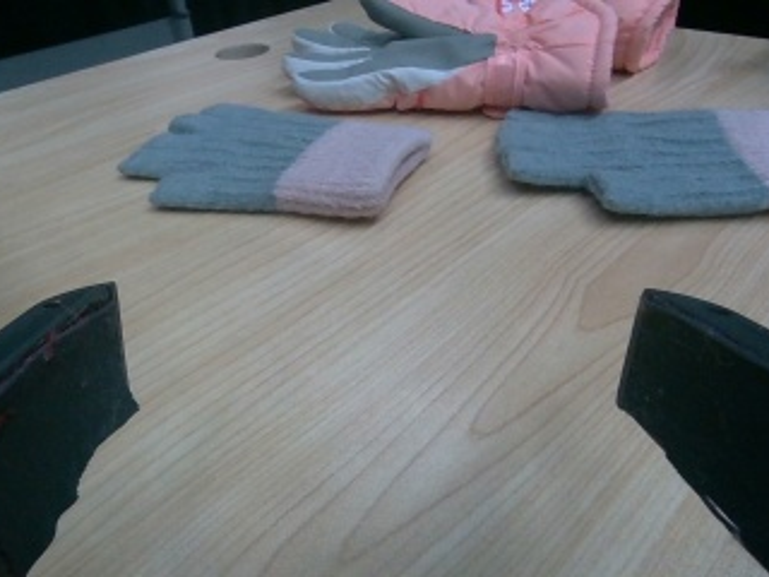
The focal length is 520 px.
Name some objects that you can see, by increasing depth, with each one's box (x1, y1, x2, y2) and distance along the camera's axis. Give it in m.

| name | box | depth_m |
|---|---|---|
| gray and pink knit glove | [120, 103, 430, 219] | 0.278 |
| pink and gray padded glove | [284, 0, 618, 115] | 0.279 |

